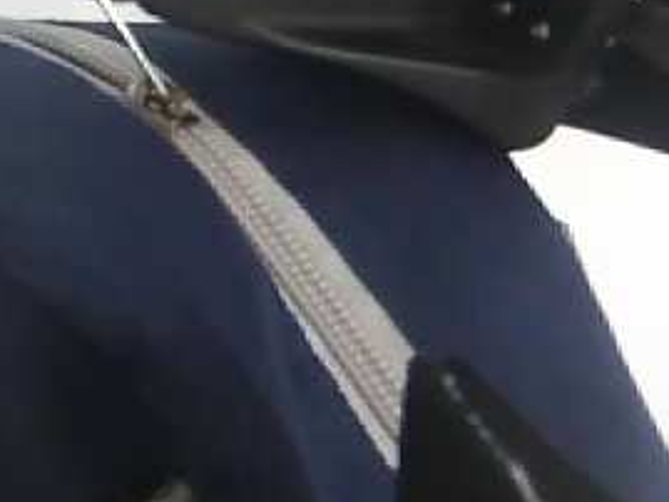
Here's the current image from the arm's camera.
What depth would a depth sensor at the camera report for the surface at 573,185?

about 65.2 cm

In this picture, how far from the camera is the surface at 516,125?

about 19.1 cm

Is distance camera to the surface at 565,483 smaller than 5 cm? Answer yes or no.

no

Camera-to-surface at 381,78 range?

about 18.0 cm

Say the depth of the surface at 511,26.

about 18.5 cm

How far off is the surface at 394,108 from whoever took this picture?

about 18.6 cm

